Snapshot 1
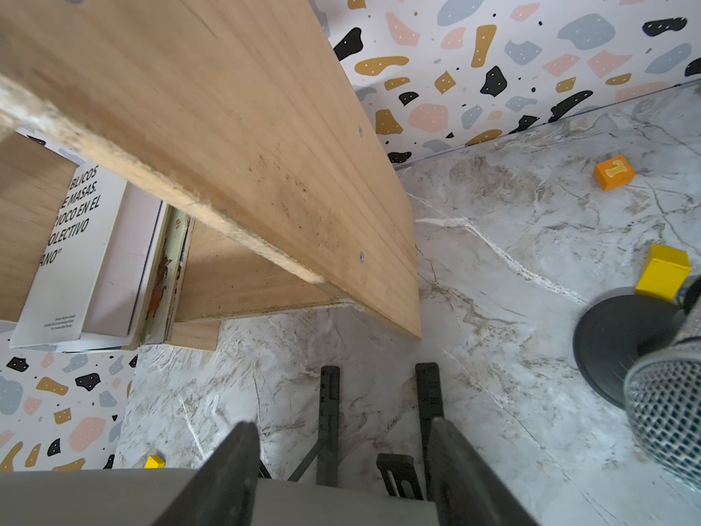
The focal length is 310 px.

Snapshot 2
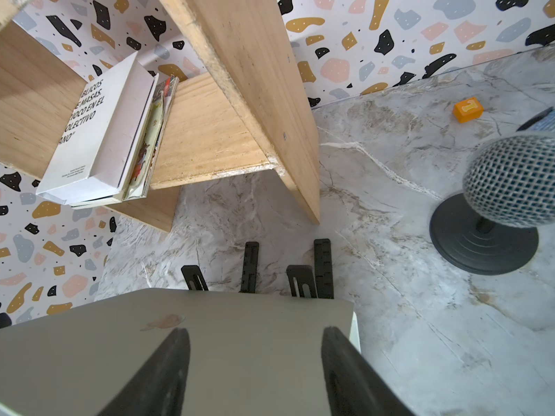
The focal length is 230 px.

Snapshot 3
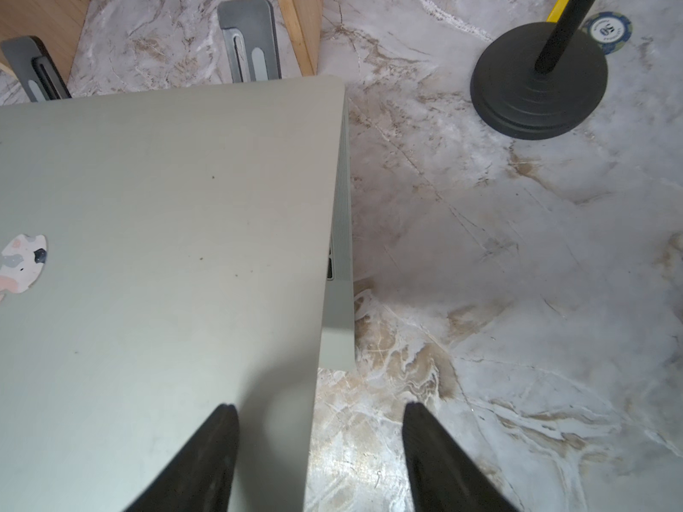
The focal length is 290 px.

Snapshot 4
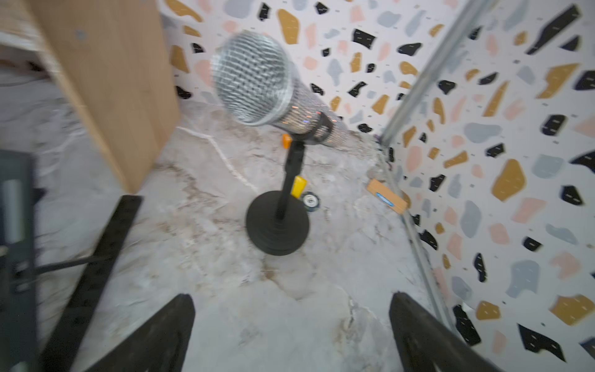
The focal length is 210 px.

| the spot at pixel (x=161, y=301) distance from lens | 26.8 cm |
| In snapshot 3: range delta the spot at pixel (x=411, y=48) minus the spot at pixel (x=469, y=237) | 4.7 cm |
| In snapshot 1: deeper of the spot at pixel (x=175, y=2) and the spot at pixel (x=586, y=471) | the spot at pixel (x=586, y=471) |
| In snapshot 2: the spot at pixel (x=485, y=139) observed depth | 40.6 cm |
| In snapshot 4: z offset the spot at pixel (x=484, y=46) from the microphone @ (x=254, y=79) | 26.3 cm |
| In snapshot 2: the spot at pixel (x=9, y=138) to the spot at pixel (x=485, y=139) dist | 73.4 cm |
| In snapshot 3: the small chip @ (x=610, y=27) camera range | 29.1 cm |
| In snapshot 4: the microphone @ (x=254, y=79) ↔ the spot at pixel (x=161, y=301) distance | 28.6 cm |
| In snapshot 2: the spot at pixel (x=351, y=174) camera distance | 46.5 cm |
